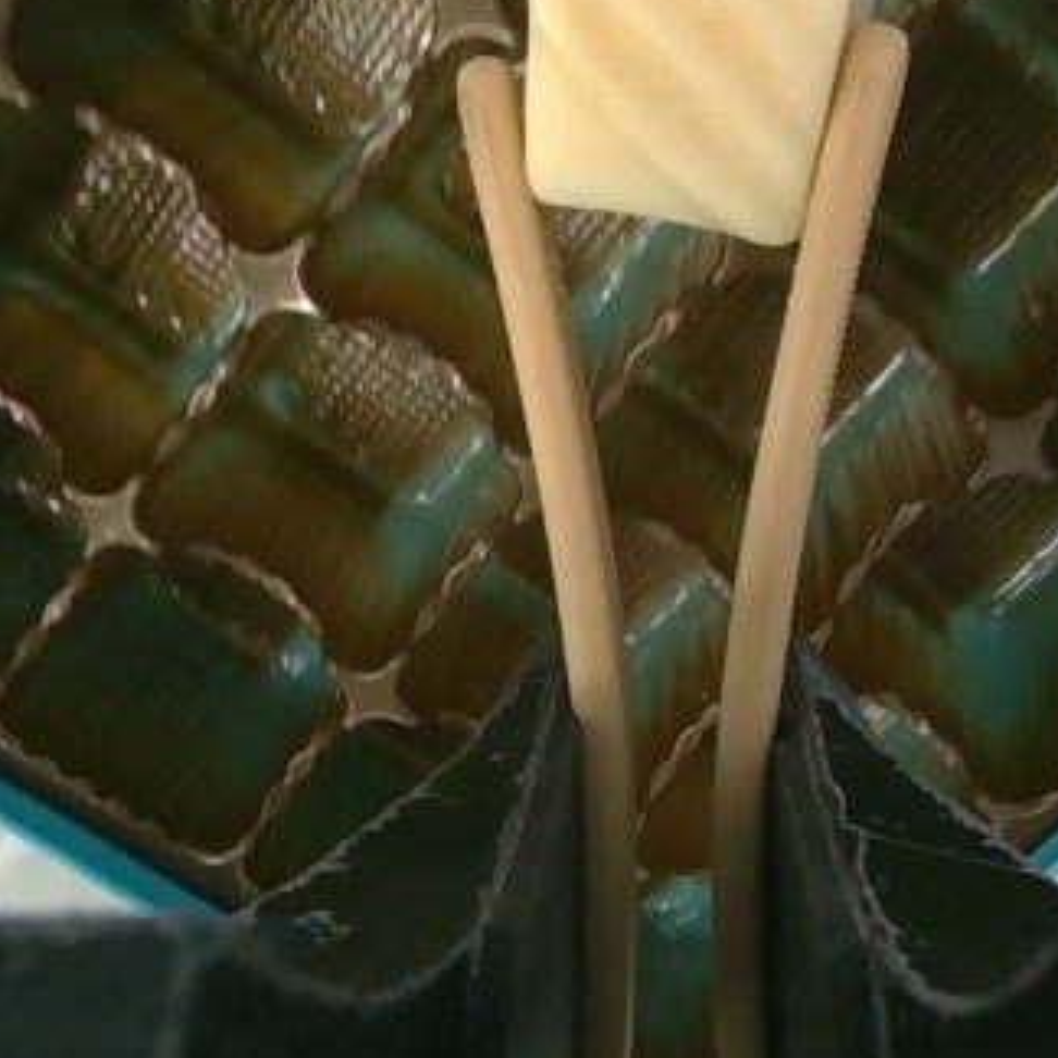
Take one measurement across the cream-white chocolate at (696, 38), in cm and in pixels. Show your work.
Actual span ≈ 2.3 cm
Edge pixels: (529, 6), (837, 65)
Span in the image = sqrt((837 - 529)^2 + (65 - 6)^2) = 314 px
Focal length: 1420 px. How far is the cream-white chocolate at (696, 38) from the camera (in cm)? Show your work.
Distance from the camera = focal length * actual span / span in the image = 1420 * 2.3 / 314 = 10.4 cm
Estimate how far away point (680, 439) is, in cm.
22.1
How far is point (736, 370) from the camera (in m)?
0.220
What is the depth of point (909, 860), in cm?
8.6
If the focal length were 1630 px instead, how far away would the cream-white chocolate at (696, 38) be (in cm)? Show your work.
Distance from the camera = focal length * actual span / span in the image = 1630 * 2.3 / 314 = 11.9 cm
